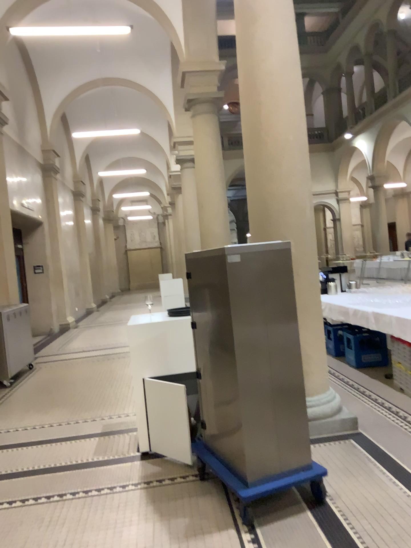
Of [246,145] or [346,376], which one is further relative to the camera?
[346,376]

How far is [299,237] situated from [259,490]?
192cm

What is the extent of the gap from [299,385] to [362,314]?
8.27 feet

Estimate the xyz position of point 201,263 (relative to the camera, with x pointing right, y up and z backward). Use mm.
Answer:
(-31, 55, -2709)

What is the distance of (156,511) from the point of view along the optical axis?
2.61 m

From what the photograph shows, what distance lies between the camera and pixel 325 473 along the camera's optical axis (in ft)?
9.35

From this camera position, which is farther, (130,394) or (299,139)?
(130,394)

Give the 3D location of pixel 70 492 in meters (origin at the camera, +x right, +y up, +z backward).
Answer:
(-0.88, -1.43, -2.94)

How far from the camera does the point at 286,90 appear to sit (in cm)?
354

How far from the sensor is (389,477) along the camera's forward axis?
2.78 m

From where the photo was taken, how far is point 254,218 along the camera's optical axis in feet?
11.8

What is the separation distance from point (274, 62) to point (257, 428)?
2.73 m

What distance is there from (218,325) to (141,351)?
41.1 inches

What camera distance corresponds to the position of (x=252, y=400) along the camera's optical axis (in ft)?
8.03

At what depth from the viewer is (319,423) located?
11.4ft

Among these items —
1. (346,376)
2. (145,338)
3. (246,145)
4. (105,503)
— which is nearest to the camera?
(105,503)

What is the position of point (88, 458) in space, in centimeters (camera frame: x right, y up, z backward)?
(-91, -142, -346)

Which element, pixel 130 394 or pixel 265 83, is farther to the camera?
pixel 130 394

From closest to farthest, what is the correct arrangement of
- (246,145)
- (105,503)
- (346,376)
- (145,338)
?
(105,503)
(145,338)
(246,145)
(346,376)

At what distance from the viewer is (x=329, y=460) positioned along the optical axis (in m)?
3.06

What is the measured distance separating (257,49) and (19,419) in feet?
13.7

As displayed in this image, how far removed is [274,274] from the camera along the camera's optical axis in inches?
98.8

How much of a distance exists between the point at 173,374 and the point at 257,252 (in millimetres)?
1287
